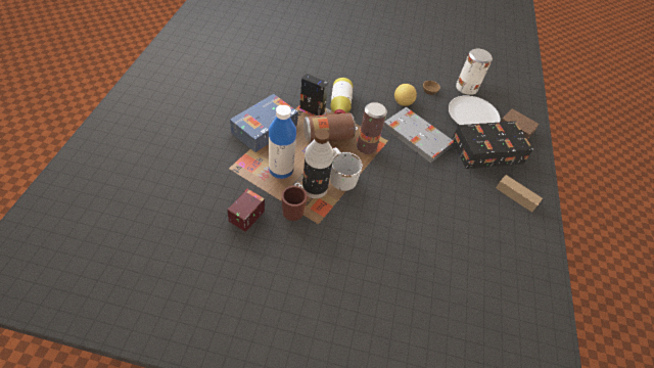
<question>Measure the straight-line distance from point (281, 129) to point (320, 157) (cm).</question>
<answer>10.4 cm</answer>
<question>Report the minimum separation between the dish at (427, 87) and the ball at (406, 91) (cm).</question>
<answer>5.4 cm</answer>
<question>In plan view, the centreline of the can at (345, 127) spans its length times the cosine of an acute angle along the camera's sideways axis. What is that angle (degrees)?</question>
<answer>13°</answer>
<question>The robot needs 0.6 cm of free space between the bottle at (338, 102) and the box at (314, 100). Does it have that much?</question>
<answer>Yes</answer>
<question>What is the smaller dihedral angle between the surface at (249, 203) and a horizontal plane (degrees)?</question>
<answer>1°</answer>
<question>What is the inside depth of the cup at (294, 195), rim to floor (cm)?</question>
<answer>5.5 cm</answer>
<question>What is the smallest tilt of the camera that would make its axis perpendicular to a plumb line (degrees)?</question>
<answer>51°</answer>
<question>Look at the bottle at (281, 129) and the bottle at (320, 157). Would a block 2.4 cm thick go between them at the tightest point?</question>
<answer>Yes</answer>
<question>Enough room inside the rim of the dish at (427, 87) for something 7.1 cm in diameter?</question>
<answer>No</answer>
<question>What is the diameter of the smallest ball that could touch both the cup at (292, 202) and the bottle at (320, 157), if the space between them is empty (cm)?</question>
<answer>3.0 cm</answer>
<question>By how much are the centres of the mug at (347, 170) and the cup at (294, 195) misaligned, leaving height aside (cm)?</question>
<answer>15.6 cm</answer>
